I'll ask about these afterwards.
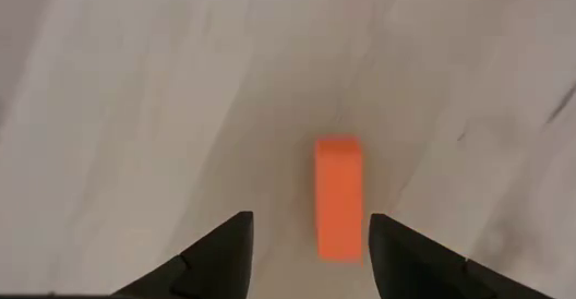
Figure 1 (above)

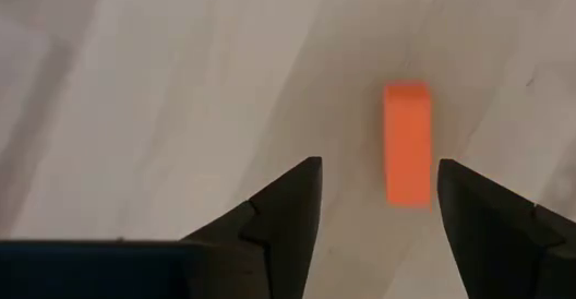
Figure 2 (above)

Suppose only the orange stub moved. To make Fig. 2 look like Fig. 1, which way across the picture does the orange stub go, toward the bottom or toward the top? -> toward the bottom
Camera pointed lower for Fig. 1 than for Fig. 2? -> no
